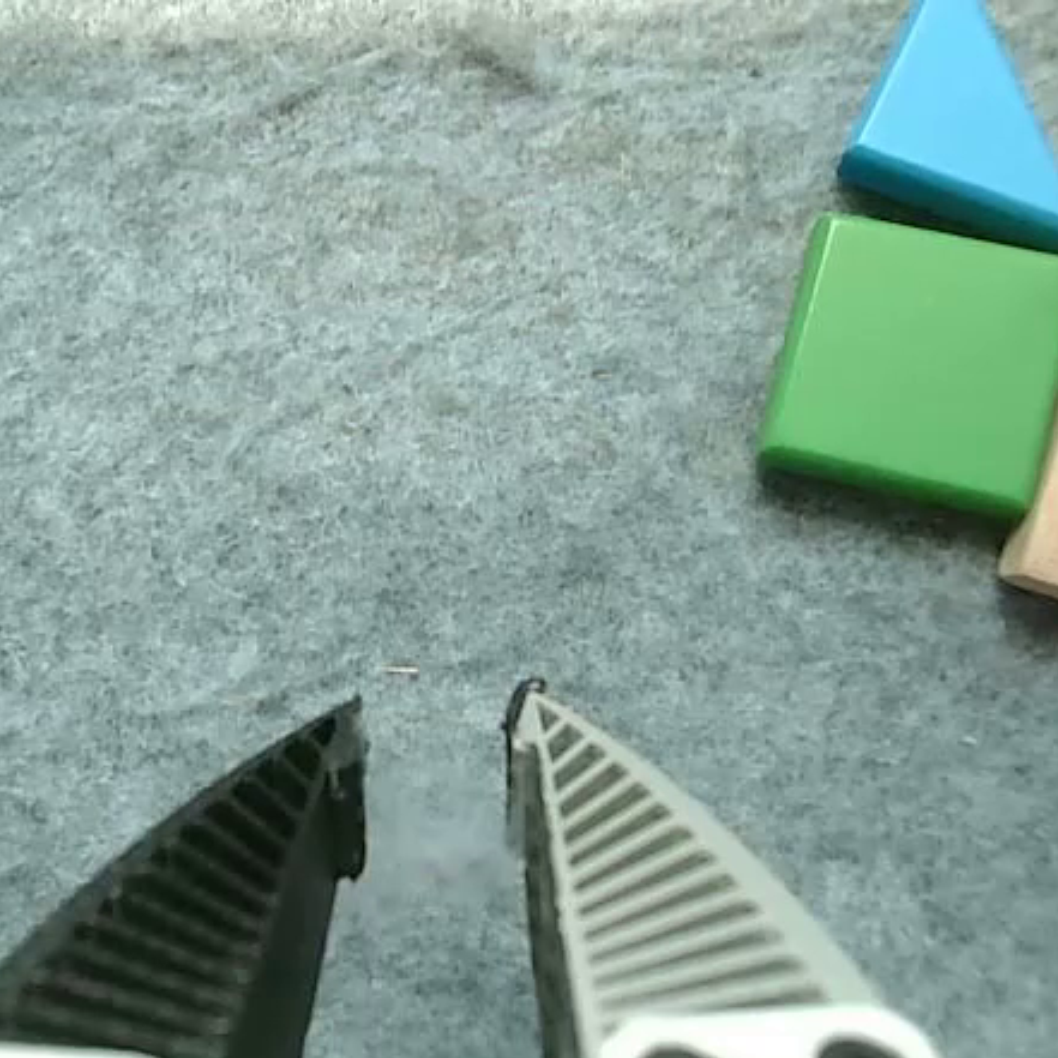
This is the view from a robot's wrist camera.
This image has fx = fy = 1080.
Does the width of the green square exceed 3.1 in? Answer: no
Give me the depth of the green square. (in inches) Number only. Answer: 6
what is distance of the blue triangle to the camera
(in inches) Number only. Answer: 6
